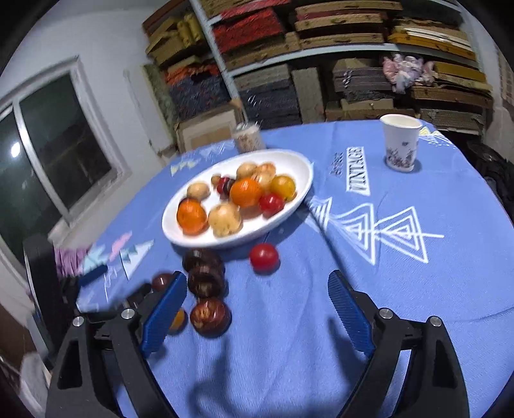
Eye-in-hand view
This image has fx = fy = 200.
The cherry tomato @ (x=272, y=204) stays put; if you carried the paper cup there, would you move it right or left across the image?
a. right
b. left
Answer: b
To end up at the white plate @ (x=289, y=163), does the paper cup have to move farther from the camera or closer to it?
a. farther
b. closer
Answer: a
Relative to the small orange @ (x=245, y=192), how far left/right, up/down and forward/back is the paper cup @ (x=400, y=128), using the camera's directions?
a. left 22.4 centimetres, up 9.7 centimetres and back 4.6 centimetres
b. right 22.4 centimetres, down 9.7 centimetres and back 4.6 centimetres
c. left 22.4 centimetres, down 9.7 centimetres and back 4.6 centimetres
d. right 22.4 centimetres, up 9.7 centimetres and back 4.6 centimetres
Answer: d
